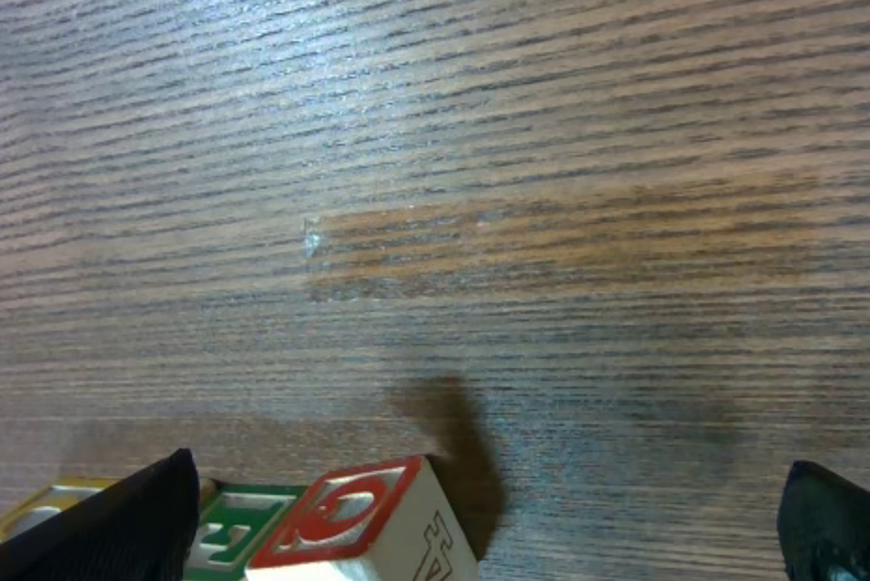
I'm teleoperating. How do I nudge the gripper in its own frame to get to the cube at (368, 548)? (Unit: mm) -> Left: 21 mm, down: 17 mm, forward: 3 mm.
